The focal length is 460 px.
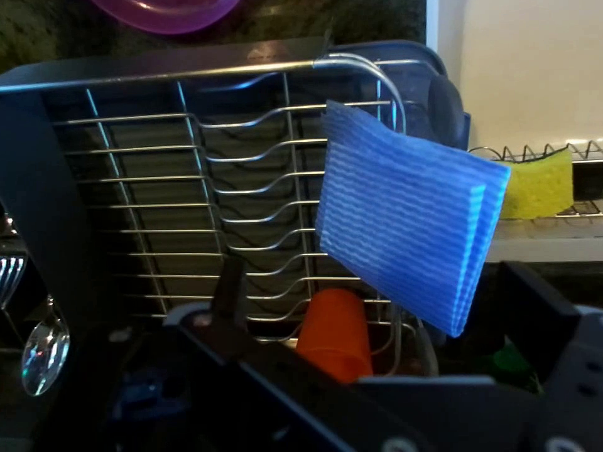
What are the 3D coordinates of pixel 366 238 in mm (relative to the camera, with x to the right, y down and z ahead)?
(51, 10, 365)

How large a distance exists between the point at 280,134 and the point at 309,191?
59 millimetres

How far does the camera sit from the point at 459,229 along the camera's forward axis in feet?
0.979

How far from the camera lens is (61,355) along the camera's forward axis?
40.6 cm

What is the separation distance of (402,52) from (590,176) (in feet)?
0.993

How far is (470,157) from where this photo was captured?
0.286 metres

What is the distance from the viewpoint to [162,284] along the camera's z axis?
20.58 inches

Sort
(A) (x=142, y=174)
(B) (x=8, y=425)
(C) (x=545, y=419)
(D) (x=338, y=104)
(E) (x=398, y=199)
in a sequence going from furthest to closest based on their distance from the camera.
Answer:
(B) (x=8, y=425), (A) (x=142, y=174), (D) (x=338, y=104), (E) (x=398, y=199), (C) (x=545, y=419)

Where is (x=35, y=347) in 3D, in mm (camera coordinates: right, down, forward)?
(-241, 110, 408)

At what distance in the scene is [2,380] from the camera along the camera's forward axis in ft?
2.138

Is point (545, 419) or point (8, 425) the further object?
point (8, 425)

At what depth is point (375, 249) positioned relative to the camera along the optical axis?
1.183 feet

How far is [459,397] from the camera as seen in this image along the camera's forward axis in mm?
93

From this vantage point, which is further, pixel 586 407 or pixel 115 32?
pixel 115 32

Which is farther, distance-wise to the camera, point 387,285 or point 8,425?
point 8,425

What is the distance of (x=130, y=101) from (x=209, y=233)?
0.148 metres

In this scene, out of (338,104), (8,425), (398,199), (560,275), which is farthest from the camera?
(8,425)

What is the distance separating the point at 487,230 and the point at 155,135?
0.295m

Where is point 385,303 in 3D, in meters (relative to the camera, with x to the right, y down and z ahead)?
(0.087, 0.081, 0.485)

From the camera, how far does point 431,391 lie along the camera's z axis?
0.094 m

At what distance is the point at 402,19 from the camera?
383mm

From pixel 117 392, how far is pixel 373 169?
0.906 feet

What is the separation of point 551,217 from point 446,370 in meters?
0.215
